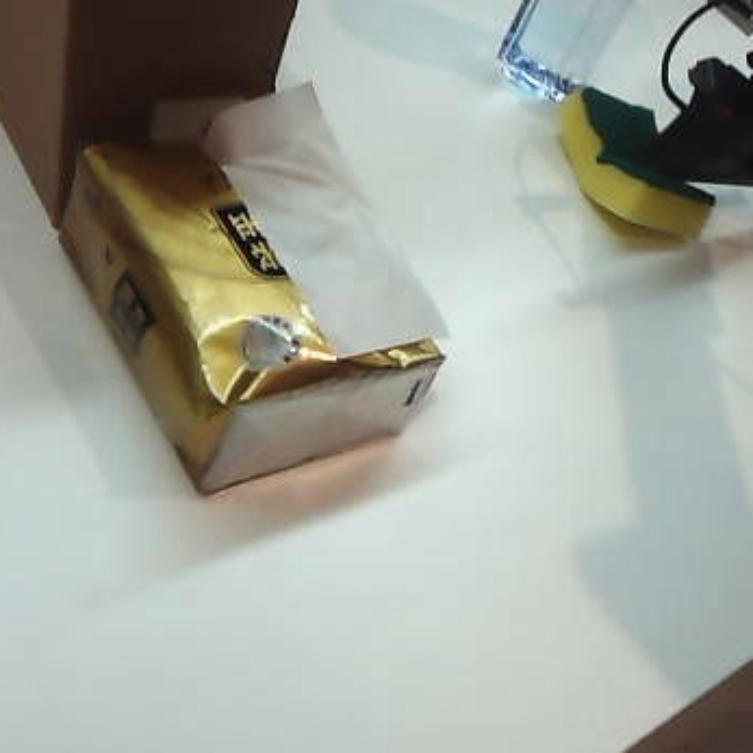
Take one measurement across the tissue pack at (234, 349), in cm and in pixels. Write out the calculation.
Physical span ≈ 14.9 cm
Endpoints: (67, 210), (353, 447)
Span in pixels = √((353 − 67)² + (447 − 210)²) = 371 px
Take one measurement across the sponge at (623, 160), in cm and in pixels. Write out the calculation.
Physical span ≈ 10.6 cm
Endpoints: (575, 94), (677, 235)
Span in pixels = √((677 − 575)² + (235 − 94)²) = 174 px
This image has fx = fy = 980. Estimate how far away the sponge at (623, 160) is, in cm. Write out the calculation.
Depth = focal length × physical span ÷ span in pixels = 980 × 10.6 ÷ 174 = 59.7 cm
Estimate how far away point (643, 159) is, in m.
0.581
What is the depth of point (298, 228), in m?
0.398
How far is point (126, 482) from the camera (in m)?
0.372
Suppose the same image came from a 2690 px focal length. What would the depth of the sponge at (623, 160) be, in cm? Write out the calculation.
Depth = focal length × physical span ÷ span in pixels = 2690 × 10.6 ÷ 174 = 163.9 cm
